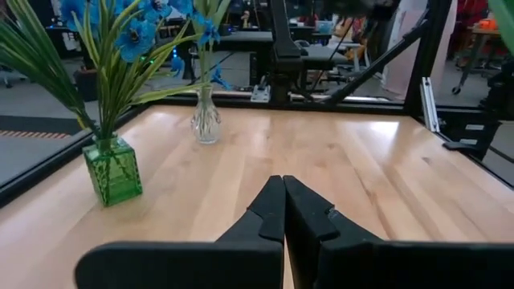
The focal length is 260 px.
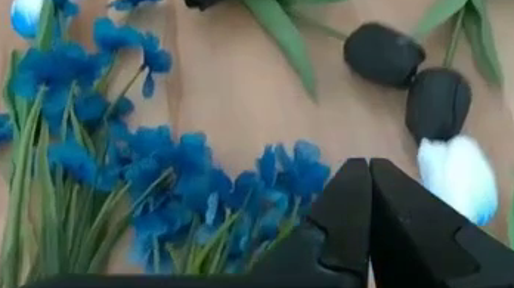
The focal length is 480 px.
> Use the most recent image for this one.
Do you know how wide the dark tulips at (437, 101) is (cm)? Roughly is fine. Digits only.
3
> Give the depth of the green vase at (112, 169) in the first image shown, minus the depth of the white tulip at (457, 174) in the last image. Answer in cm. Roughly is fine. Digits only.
12
